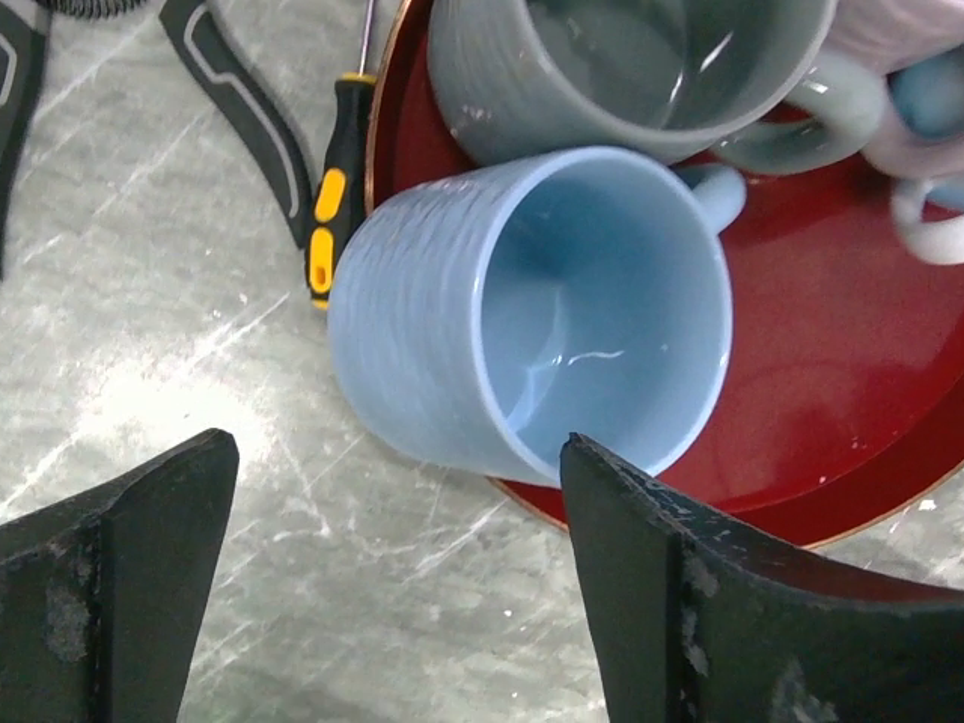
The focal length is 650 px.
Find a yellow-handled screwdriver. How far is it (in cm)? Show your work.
Position in the image: (335, 166)
Edges: (321, 308), (370, 38)
Apparent size = √((370 − 321)² + (308 − 38)²) = 274 px
Physical size ≈ 10.2 cm
Distance from the camera = focal length × physical size / apparent size = 650 × 10.2 / 274 = 24.2 cm
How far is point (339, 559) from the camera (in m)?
0.285
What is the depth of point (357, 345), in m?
0.198
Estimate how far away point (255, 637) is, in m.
0.290
